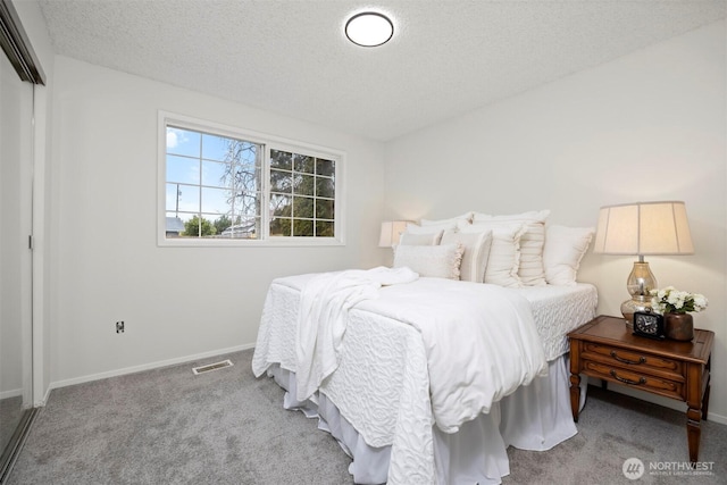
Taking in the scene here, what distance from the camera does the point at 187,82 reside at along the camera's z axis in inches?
110

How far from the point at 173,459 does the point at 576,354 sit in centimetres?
221

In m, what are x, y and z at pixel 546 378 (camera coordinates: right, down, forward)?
(1.05, 0.78, 1.85)

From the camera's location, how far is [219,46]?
227 centimetres

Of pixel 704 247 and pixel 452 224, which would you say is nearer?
pixel 704 247

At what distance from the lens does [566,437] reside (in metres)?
1.75

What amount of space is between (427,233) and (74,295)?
2783 millimetres

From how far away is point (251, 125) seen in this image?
3270 millimetres

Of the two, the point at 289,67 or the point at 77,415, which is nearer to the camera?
the point at 77,415

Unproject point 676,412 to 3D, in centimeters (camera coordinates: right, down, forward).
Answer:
(195, 106, 201)

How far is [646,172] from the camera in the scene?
2.21 meters

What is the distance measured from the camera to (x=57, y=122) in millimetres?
2355

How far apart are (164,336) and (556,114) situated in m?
3.82

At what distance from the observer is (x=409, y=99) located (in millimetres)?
3082

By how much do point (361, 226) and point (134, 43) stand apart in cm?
275

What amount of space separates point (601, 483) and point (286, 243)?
3.02 metres

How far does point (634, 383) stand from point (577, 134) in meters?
1.83

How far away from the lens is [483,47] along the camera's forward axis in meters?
2.24

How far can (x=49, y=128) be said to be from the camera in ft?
7.25

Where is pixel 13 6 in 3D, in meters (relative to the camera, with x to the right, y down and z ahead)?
(-1.63, -1.10, 1.50)
